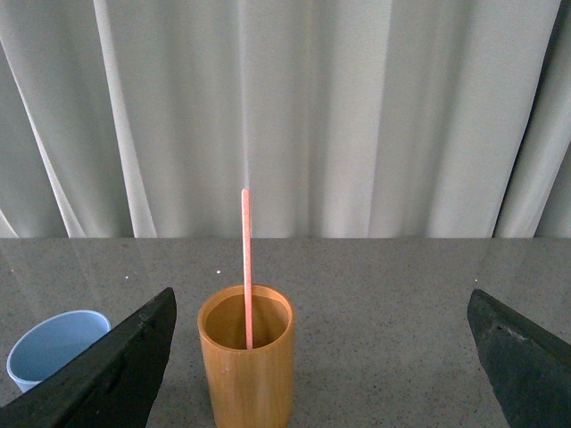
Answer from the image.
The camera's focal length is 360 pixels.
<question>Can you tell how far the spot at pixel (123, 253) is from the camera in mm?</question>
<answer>598 mm.</answer>
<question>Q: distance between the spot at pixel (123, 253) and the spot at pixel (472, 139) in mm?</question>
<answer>598 mm</answer>
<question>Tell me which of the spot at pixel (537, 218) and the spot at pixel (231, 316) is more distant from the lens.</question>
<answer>The spot at pixel (537, 218) is further away.</answer>
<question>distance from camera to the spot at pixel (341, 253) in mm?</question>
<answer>That's 595 mm.</answer>
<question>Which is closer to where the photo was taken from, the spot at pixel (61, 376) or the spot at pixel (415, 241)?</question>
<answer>The spot at pixel (61, 376) is closer to the camera.</answer>
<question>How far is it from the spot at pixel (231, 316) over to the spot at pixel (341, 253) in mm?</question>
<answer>It's about 299 mm.</answer>
